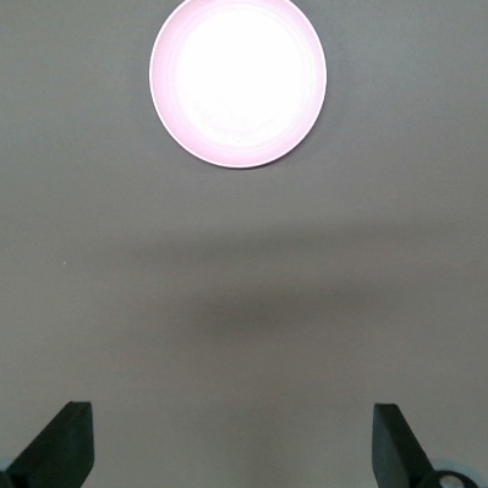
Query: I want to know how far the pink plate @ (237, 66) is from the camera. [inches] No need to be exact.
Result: about 21 in
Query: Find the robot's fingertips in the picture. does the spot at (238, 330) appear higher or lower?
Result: higher
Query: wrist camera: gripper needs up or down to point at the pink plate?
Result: up
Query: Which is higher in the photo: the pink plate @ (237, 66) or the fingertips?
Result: the pink plate @ (237, 66)
